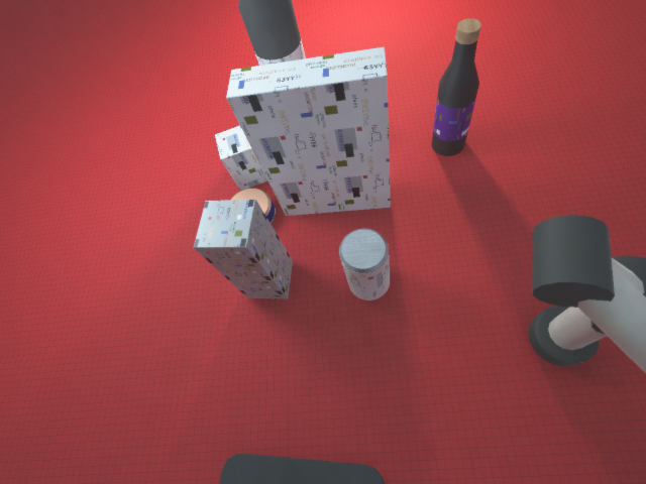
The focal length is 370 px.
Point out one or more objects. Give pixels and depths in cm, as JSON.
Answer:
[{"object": "bottle", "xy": [457, 92], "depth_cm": 56.0}, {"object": "can", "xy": [365, 263], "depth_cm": 48.3}, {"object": "box", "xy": [319, 129], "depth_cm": 49.0}]

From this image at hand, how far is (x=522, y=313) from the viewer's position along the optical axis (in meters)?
0.537

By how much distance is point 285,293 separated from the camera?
0.594m

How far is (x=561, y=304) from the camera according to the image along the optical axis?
33.3 centimetres

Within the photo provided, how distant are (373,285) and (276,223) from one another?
0.243 metres

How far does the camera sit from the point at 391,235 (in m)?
0.631

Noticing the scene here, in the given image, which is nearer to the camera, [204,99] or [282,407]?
[282,407]

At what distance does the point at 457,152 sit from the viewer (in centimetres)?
68.0

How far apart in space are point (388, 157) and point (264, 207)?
0.241 m

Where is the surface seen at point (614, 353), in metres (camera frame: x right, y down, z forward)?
(0.388, 0.149, 0.494)

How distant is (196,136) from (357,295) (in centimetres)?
52.6

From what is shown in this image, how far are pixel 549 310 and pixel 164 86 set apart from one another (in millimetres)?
957

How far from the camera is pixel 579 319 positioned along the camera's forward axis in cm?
40.7

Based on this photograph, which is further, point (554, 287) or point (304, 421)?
point (304, 421)

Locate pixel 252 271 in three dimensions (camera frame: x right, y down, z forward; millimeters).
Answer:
(-97, 41, 511)

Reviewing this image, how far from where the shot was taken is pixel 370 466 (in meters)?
0.478

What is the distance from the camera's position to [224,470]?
502mm
